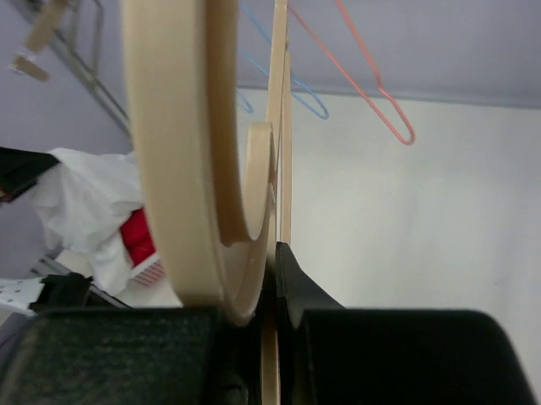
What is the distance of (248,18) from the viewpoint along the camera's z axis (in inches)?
33.74

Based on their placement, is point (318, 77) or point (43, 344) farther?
point (318, 77)

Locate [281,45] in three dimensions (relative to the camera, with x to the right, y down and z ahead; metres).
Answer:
(0.004, -0.079, 0.162)

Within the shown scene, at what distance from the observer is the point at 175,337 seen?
0.106 ft

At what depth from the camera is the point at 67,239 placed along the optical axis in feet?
1.859

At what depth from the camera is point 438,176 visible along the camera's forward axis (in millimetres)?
649

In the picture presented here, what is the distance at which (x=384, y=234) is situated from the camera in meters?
0.613

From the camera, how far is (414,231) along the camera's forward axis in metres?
0.599

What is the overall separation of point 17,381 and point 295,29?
0.918 m

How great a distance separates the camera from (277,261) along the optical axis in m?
0.115

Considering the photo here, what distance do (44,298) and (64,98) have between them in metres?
0.469

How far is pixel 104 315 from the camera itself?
0.112 feet

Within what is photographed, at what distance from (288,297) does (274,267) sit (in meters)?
0.028

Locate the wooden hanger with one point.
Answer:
(170, 126)

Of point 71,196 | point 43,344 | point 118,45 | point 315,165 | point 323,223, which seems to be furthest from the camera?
point 118,45

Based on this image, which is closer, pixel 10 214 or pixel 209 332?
pixel 209 332

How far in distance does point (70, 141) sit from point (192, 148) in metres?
0.932

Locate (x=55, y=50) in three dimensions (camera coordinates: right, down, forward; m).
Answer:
(-0.471, -0.336, 0.704)
